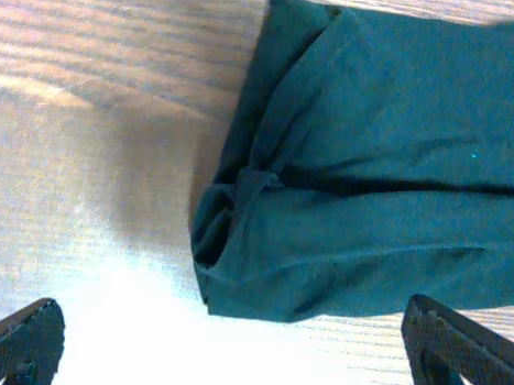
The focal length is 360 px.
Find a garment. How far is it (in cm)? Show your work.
Location: (391, 194)
Opposite edges: (383, 13), (383, 312)
Apparent size = 312 - 13 = 299 px
Physical size ≈ 20.2 cm
Distance = focal length * physical size / apparent size = 360 * 20.2 / 299 = 24.3 cm
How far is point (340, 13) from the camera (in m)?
0.238
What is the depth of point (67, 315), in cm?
20.7
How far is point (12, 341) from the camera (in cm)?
7.4
